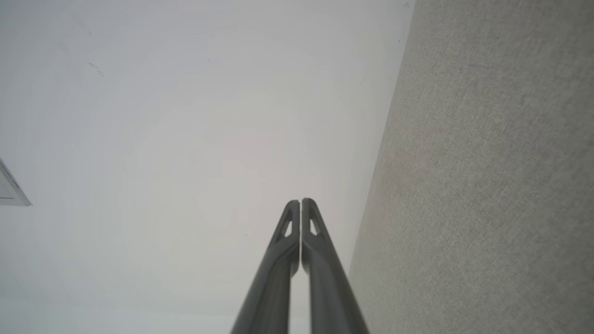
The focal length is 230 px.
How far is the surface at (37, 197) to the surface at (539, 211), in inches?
About 41.9 in, straight-line.
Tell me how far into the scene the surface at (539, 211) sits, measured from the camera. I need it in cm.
It's 12.9 cm away.
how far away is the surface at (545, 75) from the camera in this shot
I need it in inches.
5.0 in from the camera.
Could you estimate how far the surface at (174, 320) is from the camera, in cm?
The surface at (174, 320) sits about 98.6 cm away.
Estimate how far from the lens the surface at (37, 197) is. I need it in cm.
It's about 66.0 cm away.
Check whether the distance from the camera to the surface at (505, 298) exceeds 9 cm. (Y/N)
Y
